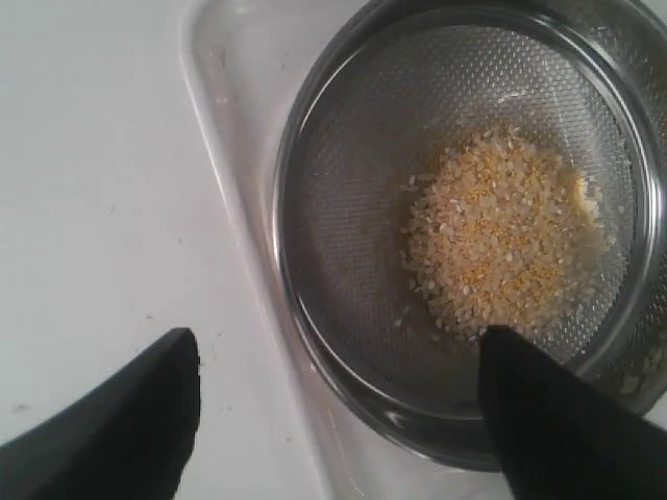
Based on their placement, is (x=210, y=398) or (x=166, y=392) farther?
(x=210, y=398)

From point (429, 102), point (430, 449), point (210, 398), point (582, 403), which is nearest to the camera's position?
point (582, 403)

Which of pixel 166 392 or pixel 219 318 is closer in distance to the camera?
pixel 166 392

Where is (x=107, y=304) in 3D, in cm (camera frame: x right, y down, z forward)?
(-9.3, 3.2, 21.5)

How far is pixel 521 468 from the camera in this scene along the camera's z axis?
0.10 meters

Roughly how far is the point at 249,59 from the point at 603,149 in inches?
7.19

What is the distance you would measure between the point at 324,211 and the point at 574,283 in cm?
12.8

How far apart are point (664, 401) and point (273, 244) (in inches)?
9.14

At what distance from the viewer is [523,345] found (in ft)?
0.34

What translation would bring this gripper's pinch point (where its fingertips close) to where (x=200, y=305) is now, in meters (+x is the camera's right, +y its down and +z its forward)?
(-0.059, 0.003, 0.105)

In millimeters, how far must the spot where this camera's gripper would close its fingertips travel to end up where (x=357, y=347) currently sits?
121

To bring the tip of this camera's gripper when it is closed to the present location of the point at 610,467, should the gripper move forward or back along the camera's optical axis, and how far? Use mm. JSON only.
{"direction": "back", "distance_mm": 52}

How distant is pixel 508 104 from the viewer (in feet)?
0.86

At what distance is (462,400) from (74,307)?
0.584ft

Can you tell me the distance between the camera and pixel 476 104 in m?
0.26

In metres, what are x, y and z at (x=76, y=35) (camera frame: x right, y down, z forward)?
(-0.106, -0.079, 0.215)

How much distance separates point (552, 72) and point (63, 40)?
0.23m

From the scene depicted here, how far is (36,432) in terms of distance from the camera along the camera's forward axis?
0.07 meters

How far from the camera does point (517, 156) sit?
0.827 ft

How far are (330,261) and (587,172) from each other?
13.8 cm

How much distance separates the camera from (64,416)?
0.263ft

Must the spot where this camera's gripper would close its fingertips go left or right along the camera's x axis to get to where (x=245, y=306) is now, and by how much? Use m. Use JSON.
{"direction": "left", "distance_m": 0.040}

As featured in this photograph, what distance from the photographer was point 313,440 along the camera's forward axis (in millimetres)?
235

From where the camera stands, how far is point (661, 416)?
283 mm

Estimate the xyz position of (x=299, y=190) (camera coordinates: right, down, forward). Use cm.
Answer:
(-1.5, -1.7, 23.3)

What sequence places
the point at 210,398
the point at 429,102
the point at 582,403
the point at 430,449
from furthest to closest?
the point at 429,102
the point at 210,398
the point at 430,449
the point at 582,403

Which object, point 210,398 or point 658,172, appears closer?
point 210,398
